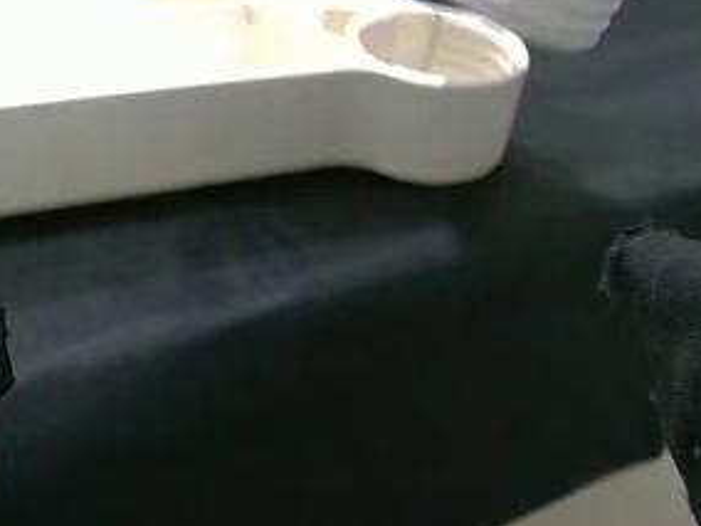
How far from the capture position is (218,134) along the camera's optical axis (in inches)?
10.71

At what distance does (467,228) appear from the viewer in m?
0.283

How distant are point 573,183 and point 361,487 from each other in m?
0.109

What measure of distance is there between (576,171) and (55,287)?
0.161 m

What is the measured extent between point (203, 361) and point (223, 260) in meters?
0.029

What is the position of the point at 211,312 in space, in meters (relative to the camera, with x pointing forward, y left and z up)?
(0.244, 0.034, -0.012)

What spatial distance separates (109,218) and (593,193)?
14.2cm

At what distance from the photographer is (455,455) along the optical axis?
1.007 feet

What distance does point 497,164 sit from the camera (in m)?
0.310

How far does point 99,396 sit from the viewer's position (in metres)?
0.230

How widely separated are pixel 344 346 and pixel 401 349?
0.018 metres

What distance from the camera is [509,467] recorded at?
1.069ft

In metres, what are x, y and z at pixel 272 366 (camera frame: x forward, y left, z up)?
(0.253, 0.020, -0.026)

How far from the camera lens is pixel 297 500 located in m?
0.277

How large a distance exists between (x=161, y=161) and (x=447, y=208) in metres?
0.082

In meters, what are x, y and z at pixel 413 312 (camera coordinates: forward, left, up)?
(0.271, -0.016, -0.013)

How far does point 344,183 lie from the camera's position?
292mm

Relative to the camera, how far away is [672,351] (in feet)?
0.323
